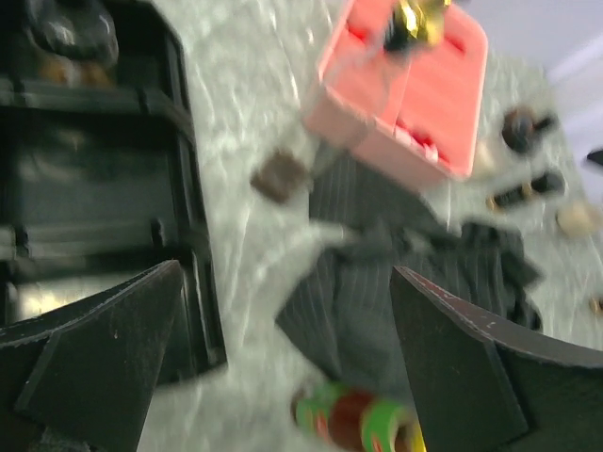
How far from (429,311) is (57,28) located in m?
0.329

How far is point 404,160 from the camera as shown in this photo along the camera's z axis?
47.4 cm

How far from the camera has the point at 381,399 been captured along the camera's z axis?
295 mm

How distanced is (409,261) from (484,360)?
359 mm

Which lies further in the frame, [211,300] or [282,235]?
[282,235]

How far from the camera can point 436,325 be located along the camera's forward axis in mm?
98

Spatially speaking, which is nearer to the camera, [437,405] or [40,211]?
[437,405]

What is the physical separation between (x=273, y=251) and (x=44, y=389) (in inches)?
13.81

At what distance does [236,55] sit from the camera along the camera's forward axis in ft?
1.575

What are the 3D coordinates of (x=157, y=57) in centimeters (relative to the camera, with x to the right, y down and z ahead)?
(-16.5, -19.7, 42.3)

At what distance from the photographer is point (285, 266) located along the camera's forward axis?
1.385 ft

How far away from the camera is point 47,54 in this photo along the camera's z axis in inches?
11.38

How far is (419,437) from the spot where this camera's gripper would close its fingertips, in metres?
0.191

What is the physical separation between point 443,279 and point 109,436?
1.309ft

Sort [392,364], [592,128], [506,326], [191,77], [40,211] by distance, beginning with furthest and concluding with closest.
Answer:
[592,128] > [191,77] > [392,364] > [40,211] > [506,326]

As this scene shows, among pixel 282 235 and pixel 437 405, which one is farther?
pixel 282 235

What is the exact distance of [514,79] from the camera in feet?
2.495

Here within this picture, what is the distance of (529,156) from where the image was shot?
1.718ft

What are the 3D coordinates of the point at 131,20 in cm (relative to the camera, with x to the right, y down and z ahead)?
(-17.3, -21.3, 37.3)

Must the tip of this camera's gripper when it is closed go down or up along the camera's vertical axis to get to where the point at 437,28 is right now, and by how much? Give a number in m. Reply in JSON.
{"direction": "up", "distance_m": 0.142}

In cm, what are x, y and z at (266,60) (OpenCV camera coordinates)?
(-4.6, -22.8, 49.9)

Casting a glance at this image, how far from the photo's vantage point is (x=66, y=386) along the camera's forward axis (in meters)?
0.077

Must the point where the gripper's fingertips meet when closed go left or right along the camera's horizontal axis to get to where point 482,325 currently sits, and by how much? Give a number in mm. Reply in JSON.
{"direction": "right", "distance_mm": 49}

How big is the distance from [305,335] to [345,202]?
176 millimetres

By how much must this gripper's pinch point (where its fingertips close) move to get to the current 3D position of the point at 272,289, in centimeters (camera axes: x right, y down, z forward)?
(-2.4, 5.0, 25.8)

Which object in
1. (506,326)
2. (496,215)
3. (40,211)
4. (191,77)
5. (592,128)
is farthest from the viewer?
(592,128)

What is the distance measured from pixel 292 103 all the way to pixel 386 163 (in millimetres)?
150
